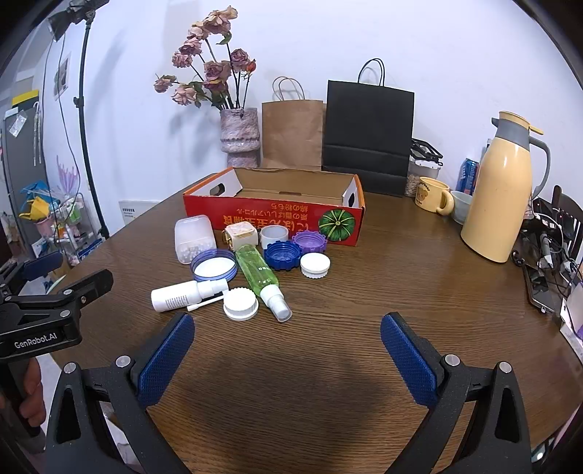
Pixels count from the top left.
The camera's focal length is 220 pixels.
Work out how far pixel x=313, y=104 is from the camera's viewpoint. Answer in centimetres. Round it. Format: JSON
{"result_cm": 58}
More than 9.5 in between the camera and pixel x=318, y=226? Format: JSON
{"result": true}
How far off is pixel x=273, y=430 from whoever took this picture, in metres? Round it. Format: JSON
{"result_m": 0.14}
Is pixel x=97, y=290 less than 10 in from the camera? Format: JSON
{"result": true}
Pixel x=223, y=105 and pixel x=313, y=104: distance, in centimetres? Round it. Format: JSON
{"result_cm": 29}
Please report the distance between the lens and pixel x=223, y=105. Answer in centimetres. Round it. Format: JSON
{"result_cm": 60}
